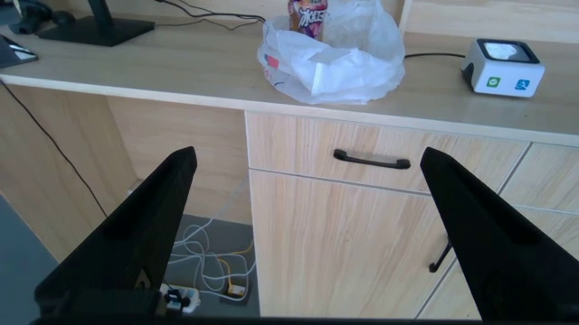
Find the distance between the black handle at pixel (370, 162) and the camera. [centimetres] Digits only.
45.5
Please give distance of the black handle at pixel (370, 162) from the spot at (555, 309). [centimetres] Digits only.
39.7
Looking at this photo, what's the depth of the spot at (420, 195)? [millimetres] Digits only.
496
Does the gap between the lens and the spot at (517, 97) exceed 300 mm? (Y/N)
Y
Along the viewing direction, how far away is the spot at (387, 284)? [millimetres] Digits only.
668
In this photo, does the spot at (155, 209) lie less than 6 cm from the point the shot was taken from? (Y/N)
N
